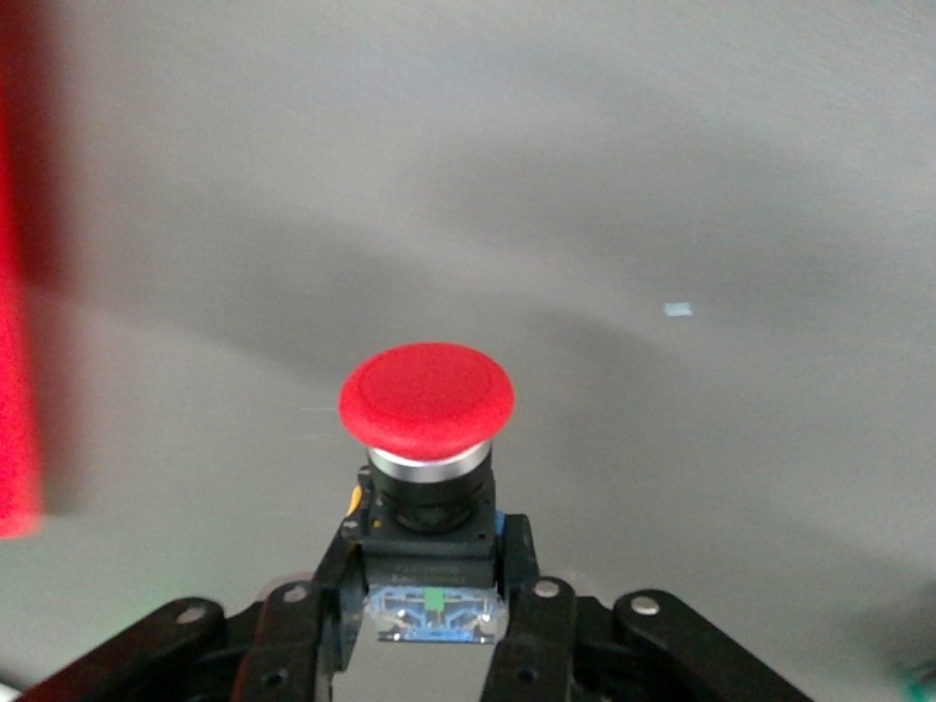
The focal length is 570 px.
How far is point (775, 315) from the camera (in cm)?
22.8
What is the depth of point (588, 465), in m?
0.280
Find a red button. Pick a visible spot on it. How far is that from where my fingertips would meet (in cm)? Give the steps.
Where the fingertips would meet: pixel (436, 571), depth ≈ 16.4 cm
Red button: pixel (427, 401), depth ≈ 12.7 cm
Ahead = object depth - fingertip depth = 12.7 - 16.4 = -3.7 cm
Right of the fingertips ≈ 0.0 cm
Down from the fingertips ≈ -5.2 cm
Total distance = sqrt(ahead^2 + right^2 + down^2) = sqrt((-3.7)^2 + 0.0^2 + (-5.2)^2) = 6.4 cm
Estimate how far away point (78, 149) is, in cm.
23.2
